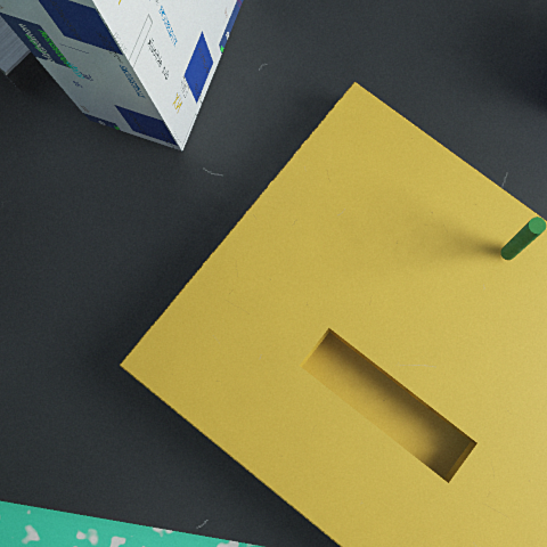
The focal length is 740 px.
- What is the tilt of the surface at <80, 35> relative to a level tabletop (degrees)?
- 90°
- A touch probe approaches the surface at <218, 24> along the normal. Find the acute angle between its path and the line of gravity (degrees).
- 90°
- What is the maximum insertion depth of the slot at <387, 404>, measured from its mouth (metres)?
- 0.016 metres
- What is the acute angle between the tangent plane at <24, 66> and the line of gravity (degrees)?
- 1°
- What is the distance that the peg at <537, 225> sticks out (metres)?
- 0.046 metres
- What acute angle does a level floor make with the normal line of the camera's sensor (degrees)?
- 78°
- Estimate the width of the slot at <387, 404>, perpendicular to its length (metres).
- 0.020 metres
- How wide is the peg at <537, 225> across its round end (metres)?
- 0.006 metres
